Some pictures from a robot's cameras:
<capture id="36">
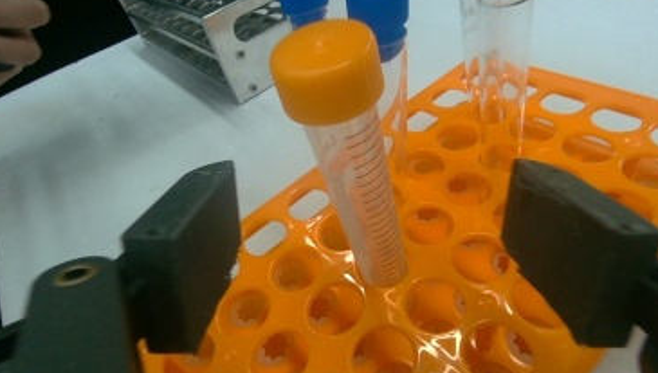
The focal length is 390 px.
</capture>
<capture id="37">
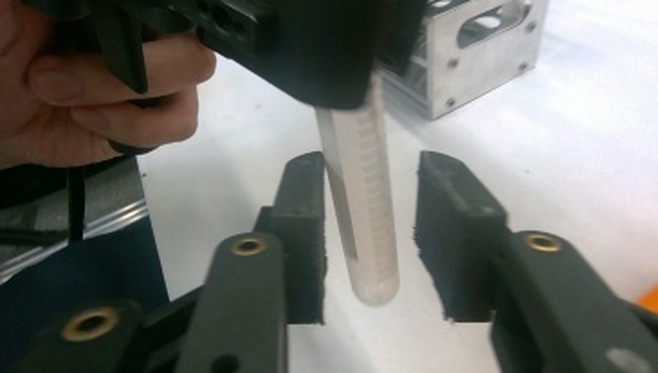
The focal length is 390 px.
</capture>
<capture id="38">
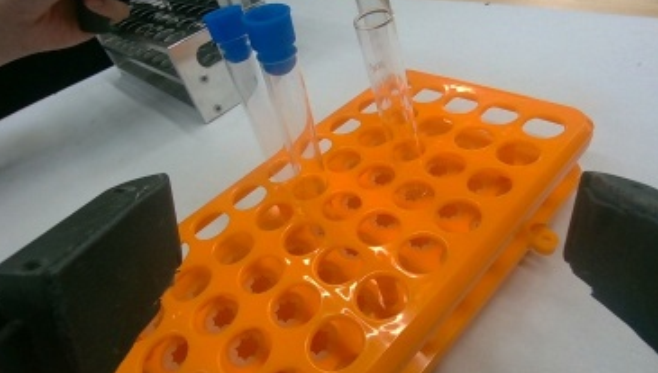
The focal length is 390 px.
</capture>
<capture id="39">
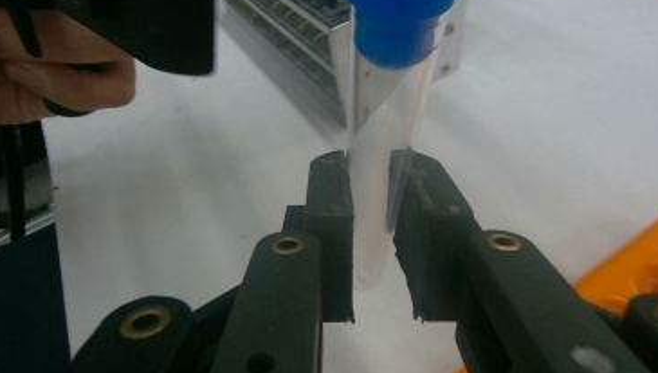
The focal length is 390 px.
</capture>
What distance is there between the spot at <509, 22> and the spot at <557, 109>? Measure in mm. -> 109
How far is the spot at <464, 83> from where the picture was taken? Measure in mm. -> 280
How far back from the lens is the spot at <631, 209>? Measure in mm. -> 196
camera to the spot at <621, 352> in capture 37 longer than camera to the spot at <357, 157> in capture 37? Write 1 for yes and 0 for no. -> 0
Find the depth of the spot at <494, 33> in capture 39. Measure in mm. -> 312
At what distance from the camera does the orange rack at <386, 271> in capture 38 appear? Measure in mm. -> 143
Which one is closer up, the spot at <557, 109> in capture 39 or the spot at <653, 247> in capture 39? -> spot at <653, 247> in capture 39
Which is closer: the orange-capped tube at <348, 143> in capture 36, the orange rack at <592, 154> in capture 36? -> orange-capped tube
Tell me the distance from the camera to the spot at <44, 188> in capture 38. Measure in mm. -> 357
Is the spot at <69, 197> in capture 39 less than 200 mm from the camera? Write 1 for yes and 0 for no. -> 0
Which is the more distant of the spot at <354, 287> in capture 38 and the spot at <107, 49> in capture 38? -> spot at <107, 49> in capture 38
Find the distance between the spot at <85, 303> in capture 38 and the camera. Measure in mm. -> 63
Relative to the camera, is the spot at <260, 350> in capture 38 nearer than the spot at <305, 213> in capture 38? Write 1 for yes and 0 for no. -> 1
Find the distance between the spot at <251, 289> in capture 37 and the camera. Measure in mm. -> 61
